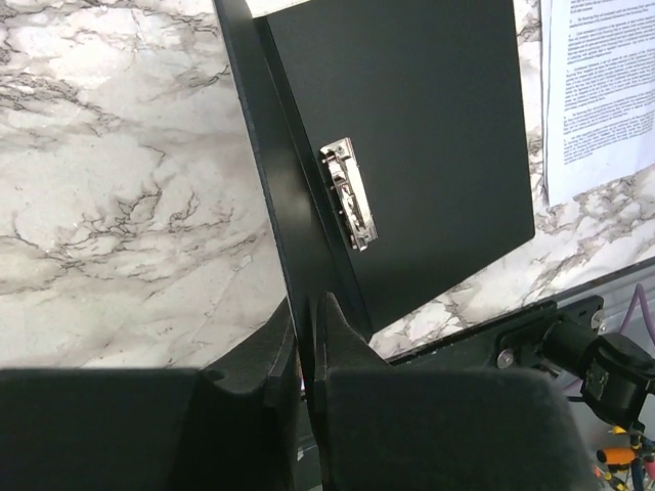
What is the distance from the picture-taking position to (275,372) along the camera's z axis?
77 millimetres

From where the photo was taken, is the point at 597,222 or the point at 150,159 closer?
the point at 150,159

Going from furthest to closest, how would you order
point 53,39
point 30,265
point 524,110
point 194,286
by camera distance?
point 524,110, point 194,286, point 30,265, point 53,39

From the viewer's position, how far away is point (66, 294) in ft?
0.950

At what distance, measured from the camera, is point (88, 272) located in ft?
0.957

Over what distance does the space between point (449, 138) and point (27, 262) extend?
36.2cm

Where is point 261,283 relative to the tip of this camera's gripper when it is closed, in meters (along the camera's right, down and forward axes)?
(-0.054, 0.010, 0.202)

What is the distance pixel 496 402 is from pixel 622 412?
1.704ft

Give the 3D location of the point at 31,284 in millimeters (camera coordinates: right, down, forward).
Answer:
(-211, 24, 279)

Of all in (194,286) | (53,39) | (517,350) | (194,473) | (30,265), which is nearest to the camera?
(194,473)

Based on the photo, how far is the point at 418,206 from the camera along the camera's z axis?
39.4 cm

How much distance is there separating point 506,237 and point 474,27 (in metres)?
0.227

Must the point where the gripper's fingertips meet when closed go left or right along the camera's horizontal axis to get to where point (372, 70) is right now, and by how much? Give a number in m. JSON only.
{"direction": "right", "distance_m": 0.041}

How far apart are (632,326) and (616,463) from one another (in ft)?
0.935

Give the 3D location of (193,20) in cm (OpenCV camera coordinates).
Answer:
(-9.3, -15.6, 26.9)

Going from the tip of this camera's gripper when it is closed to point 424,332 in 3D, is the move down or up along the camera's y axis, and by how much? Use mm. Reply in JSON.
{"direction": "down", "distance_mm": 75}

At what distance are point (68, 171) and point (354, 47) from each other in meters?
0.230

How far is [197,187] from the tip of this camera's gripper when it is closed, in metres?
0.194

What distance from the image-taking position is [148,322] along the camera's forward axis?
0.322 m

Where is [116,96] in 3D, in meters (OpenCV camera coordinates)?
(-0.143, -0.103, 0.265)

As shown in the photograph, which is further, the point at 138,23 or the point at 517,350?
the point at 517,350

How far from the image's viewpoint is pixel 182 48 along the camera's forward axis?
0.891ft

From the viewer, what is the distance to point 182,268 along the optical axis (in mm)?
319

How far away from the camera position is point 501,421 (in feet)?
0.101

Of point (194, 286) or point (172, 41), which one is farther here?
point (194, 286)

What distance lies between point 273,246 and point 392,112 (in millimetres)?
156

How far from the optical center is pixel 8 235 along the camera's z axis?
0.264 m
